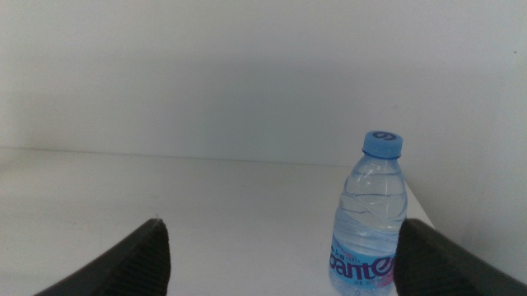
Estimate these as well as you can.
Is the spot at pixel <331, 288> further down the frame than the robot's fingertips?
Yes
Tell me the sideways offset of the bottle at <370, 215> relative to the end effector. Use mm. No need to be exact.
87 millimeters to the right
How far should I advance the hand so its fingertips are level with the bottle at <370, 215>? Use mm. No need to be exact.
Approx. 186 millimeters
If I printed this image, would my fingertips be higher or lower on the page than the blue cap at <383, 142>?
Lower
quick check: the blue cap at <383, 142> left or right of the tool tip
Right
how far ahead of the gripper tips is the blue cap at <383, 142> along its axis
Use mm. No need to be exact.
Approx. 193 millimeters
